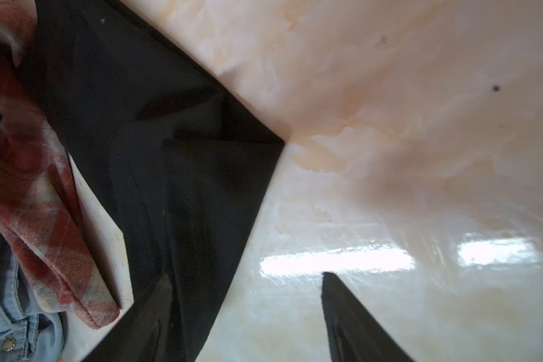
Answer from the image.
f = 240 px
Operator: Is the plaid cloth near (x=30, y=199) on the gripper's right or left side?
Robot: I'm going with left.
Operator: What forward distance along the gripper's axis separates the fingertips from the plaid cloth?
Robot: About 16.0 centimetres along the axis.
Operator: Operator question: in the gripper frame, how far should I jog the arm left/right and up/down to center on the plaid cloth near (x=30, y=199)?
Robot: Move 24.8 centimetres to the left and 7.9 centimetres down.
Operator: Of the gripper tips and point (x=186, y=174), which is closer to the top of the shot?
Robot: Point (x=186, y=174) is closer to the top edge than the gripper tips.
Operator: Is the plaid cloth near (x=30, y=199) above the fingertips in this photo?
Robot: Yes.
